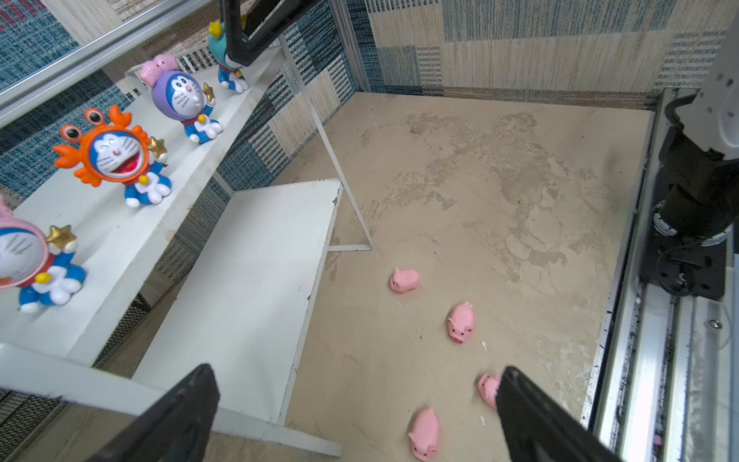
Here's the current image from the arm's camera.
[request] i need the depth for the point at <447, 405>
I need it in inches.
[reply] 14.1 inches.
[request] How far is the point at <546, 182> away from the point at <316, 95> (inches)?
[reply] 25.0 inches.
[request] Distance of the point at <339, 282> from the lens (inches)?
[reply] 19.8 inches.
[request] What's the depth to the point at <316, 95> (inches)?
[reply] 32.0 inches.
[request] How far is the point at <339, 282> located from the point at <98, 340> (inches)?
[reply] 15.2 inches.
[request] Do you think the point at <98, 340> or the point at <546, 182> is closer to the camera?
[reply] The point at <98, 340>.
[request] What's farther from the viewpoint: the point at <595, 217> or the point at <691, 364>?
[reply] The point at <595, 217>.
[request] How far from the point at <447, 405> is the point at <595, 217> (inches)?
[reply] 13.5 inches.
